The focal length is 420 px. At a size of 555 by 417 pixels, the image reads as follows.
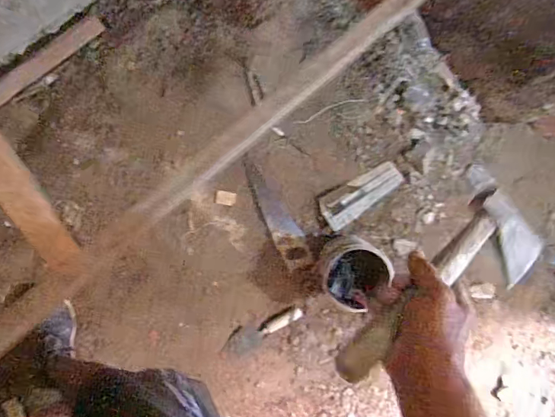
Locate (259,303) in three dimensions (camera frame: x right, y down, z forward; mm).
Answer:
(-63, 289, 1293)

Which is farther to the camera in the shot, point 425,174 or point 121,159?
point 425,174

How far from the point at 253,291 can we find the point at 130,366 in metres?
0.424

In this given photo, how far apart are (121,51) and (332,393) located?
1243 millimetres

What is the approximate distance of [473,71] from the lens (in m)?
1.438

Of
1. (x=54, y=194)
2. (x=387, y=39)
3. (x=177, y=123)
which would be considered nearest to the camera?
(x=54, y=194)

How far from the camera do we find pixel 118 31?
1.265 m

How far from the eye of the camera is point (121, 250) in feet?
3.820

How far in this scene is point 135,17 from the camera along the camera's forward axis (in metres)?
1.298

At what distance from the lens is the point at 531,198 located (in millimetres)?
1707

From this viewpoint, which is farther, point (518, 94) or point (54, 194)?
point (518, 94)

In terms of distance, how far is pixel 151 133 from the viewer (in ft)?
3.956

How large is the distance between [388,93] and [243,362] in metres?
0.952

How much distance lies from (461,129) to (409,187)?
27.3 cm

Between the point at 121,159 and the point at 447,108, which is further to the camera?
the point at 447,108

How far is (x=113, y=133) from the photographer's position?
115.8cm

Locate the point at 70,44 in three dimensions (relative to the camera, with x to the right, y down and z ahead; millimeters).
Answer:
(-626, -494, 1206)

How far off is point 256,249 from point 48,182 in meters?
0.636

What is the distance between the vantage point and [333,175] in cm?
137.0

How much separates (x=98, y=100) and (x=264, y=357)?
916 millimetres

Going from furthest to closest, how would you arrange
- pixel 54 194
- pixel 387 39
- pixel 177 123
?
pixel 387 39
pixel 177 123
pixel 54 194

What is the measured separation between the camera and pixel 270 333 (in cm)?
130.1

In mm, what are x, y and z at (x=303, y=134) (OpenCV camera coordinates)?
(68, -223, 1337)
